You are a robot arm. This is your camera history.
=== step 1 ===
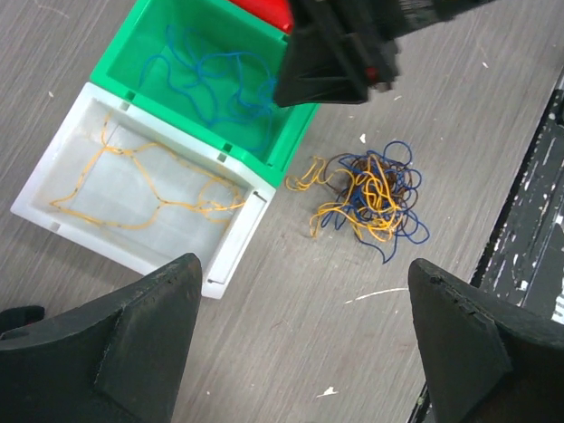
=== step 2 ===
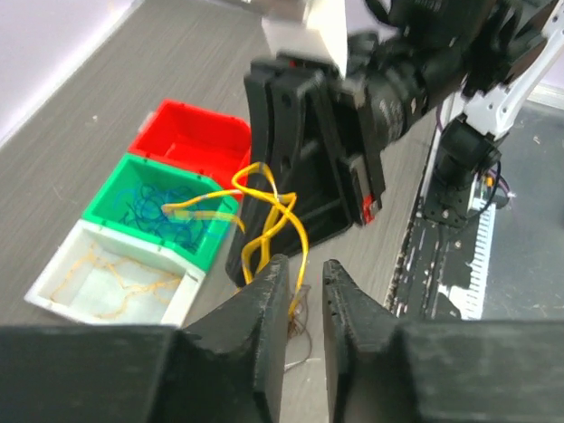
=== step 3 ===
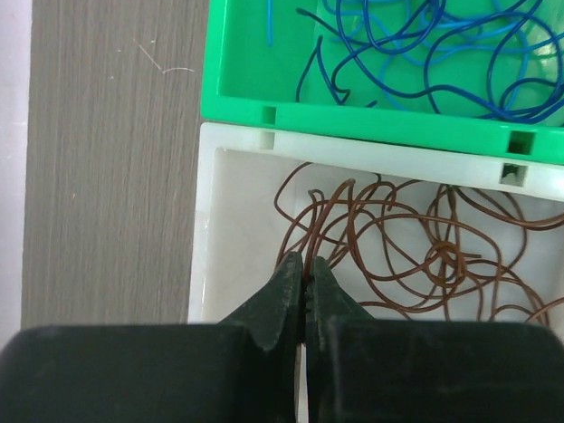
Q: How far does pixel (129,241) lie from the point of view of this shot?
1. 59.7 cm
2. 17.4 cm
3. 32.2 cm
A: 3
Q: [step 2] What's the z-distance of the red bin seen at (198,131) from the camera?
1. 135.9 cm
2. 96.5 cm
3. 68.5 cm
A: 3
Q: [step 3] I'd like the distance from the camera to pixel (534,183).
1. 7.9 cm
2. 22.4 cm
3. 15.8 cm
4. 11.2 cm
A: 4
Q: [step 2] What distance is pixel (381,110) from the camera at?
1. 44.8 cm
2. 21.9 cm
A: 2
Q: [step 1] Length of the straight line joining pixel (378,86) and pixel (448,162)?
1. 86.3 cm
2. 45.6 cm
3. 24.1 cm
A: 3
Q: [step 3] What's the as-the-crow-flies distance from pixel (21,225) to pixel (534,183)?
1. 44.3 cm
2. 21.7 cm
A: 1
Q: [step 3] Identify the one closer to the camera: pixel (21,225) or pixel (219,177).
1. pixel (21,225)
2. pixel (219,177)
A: 2
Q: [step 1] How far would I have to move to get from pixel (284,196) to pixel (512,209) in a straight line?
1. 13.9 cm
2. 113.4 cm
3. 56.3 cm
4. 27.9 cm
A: 4
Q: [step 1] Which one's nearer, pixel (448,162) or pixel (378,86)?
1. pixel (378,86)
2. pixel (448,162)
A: 1
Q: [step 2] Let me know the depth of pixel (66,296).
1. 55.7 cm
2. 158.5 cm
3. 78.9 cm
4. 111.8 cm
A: 1
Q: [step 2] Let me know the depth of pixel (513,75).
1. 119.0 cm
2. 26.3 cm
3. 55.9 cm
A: 2
